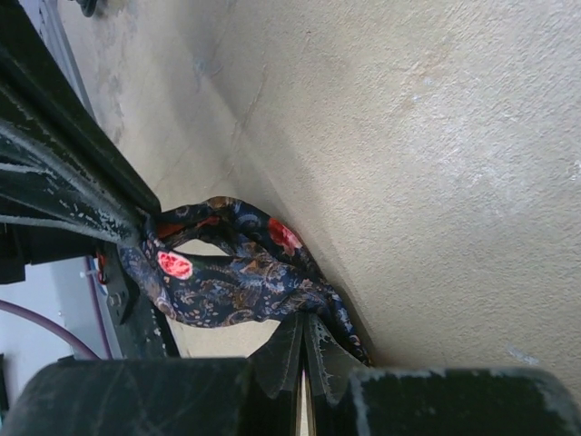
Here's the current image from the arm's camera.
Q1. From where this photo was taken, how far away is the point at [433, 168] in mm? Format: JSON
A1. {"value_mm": 105}

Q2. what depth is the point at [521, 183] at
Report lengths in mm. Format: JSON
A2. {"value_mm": 87}

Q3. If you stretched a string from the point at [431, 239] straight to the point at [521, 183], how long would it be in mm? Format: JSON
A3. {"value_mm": 29}

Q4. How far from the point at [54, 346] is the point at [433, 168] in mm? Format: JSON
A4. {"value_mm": 2339}

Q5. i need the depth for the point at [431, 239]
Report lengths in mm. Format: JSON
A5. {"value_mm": 108}

